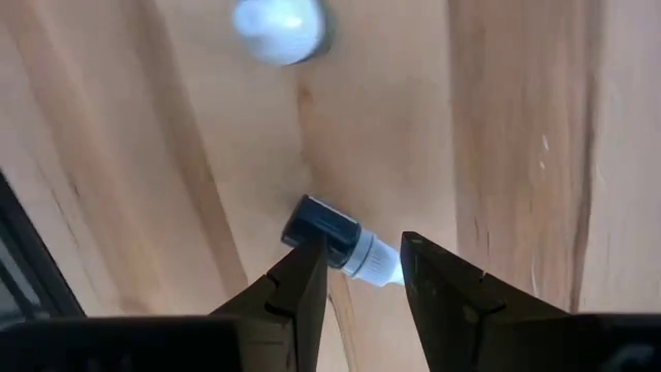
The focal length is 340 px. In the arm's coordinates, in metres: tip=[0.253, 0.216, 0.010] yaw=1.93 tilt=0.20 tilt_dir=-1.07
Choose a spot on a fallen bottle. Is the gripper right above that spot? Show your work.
Fallen bottle: at (341, 245)
Spot straight below the gripper: (374, 218)
Offset right in the picture ≈ -0.009 m
Offset up in the picture ≈ -0.001 m
Picture right, in the arm's axes = (cos(yaw), sin(yaw)) = (cos(1.93), sin(1.93)) = (-0.352, 0.936)
Picture up, in the arm's axes = (-sin(yaw), cos(yaw)) = (-0.936, -0.352)
Move = offset right × picture right + offset up × picture up = -0.009 × (-0.352, 0.936) + (-0.001) × (-0.936, -0.352) = (0.004, -0.008) m
New position = tip + move = (0.253, 0.216) + (0.004, -0.008) = (0.257, 0.208) m
Distance to move = √(0.004² + (-0.008)²) = 0.009 m
Lined up (within 0.02 m)? 0.009 < 0.02, so yes
